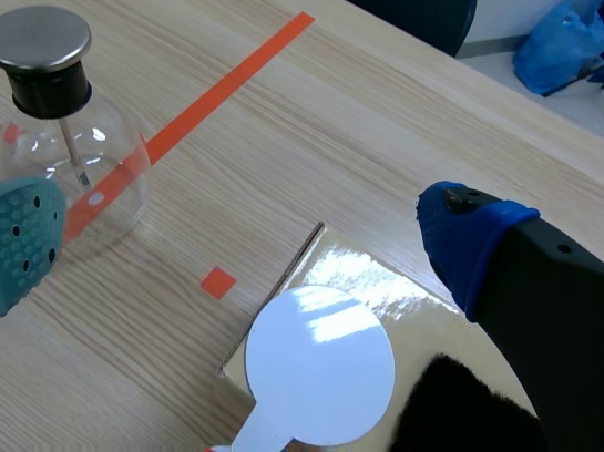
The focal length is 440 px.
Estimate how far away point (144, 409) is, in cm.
26.6
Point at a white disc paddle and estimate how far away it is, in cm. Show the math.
Pixel: (319, 363)
Endpoints: (245, 368), (393, 368)
Span in pixels = 393 - 245 = 148 px
Actual span ≈ 6.9 cm
Distance from the camera = focal length · actual span / span in pixels = 440 · 6.9 / 148 = 20.5 cm
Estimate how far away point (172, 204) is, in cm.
34.6
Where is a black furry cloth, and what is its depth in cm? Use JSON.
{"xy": [464, 410], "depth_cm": 19.1}
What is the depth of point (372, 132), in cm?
42.6
